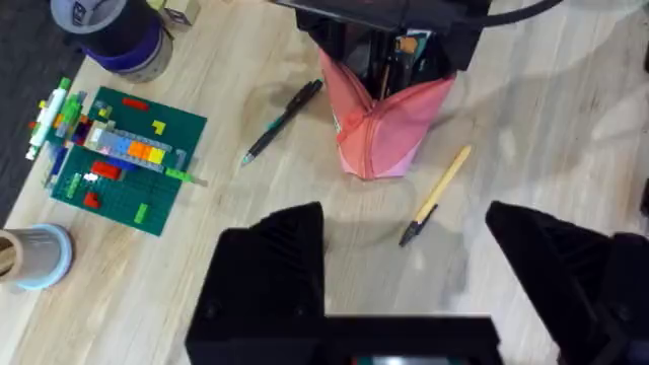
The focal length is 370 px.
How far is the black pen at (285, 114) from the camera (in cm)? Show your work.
Actual size ≈ 14.3 cm
Opposite edges: (241, 162), (319, 79)
Size in the image = √((319 − 241)² + (162 − 79)²) = 114 px
Distance = focal length × actual size ÷ size in the image = 370 × 14.3 ÷ 114 = 46.4 cm
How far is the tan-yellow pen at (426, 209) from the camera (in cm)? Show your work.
Actual size ≈ 14.4 cm
Opposite edges: (403, 246), (469, 145)
Size in the image = √((469 − 403)² + (246 − 145)²) = 121 px
Distance = focal length × actual size ÷ size in the image = 370 × 14.4 ÷ 121 = 44.0 cm
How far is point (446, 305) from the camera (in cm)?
41.4
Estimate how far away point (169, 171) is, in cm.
41.2
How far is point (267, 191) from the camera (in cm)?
45.6
